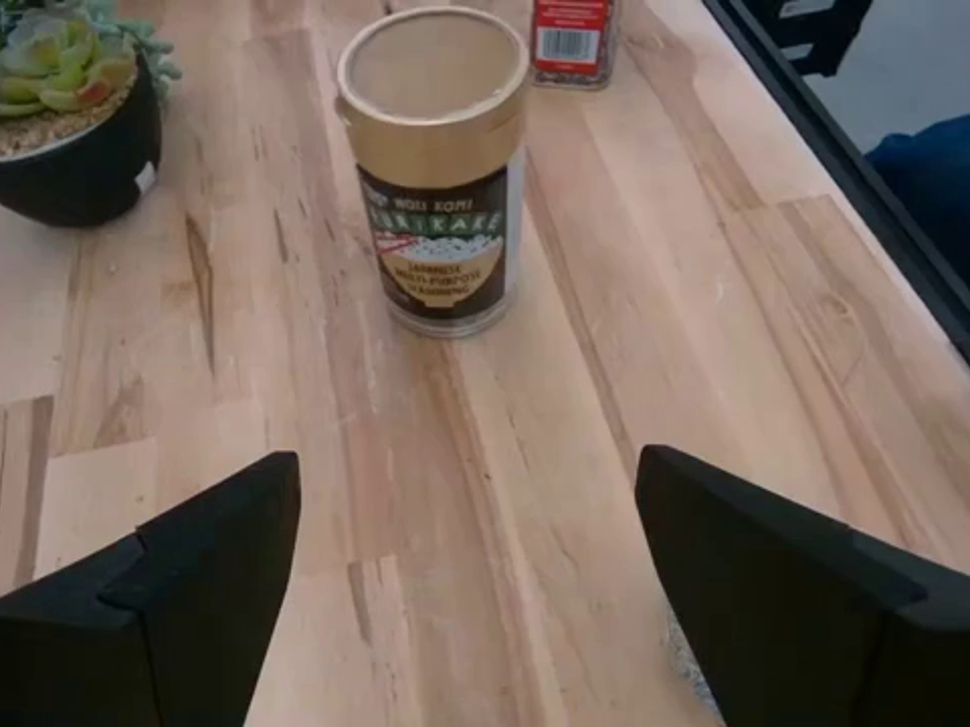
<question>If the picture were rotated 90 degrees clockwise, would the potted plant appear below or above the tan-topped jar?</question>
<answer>above</answer>
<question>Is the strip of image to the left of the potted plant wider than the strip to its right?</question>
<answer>no</answer>
